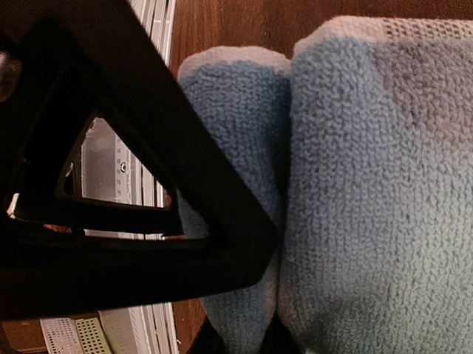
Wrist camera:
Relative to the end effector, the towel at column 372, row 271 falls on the right.
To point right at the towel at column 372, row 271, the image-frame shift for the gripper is up.
